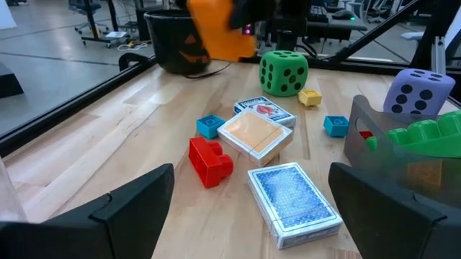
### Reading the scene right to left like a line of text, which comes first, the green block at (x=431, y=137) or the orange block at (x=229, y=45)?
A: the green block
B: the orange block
A

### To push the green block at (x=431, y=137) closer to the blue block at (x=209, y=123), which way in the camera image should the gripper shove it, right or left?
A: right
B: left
B

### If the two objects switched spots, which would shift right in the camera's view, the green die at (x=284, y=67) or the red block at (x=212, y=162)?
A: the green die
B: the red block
B

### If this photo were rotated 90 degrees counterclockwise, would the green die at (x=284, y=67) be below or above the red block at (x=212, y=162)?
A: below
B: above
B

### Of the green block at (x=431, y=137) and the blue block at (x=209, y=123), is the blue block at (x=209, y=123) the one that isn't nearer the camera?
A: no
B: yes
B

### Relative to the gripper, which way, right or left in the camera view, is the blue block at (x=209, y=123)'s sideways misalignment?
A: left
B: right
A

